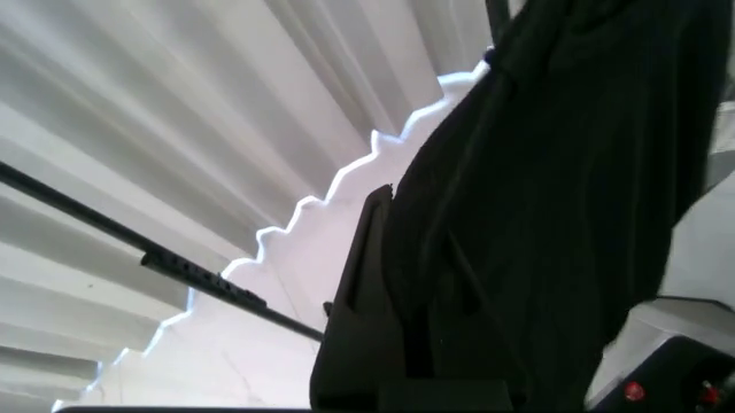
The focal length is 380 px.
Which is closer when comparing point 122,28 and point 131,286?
point 122,28

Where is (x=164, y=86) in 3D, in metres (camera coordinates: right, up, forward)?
(-0.469, 0.291, 0.867)

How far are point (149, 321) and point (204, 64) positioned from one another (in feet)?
3.18

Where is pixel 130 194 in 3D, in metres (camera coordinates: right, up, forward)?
(-0.626, 0.042, 0.988)

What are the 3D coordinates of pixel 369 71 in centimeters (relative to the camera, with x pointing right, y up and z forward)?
(1.4, 39.9, 106.9)

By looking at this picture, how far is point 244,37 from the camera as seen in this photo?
877 millimetres

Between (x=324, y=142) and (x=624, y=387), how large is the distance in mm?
963

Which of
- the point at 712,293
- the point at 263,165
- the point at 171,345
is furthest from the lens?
the point at 171,345

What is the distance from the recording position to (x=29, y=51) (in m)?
0.73

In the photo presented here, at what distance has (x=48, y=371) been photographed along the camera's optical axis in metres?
1.31

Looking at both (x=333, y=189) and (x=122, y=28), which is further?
(x=333, y=189)

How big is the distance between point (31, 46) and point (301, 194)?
0.79 meters

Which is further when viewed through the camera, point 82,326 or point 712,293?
point 82,326

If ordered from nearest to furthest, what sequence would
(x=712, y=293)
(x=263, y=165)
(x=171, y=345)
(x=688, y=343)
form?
(x=688, y=343) < (x=712, y=293) < (x=263, y=165) < (x=171, y=345)

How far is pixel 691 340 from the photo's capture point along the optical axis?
0.64 m

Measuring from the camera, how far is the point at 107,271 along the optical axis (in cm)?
109.3

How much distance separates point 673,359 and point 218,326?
133.3 centimetres

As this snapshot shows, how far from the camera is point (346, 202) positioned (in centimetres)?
139.6

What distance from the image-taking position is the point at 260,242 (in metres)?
1.43

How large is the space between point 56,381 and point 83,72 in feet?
3.99

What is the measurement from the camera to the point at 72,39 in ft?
2.44

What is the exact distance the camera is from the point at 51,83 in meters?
0.78

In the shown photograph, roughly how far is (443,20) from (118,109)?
0.89 meters
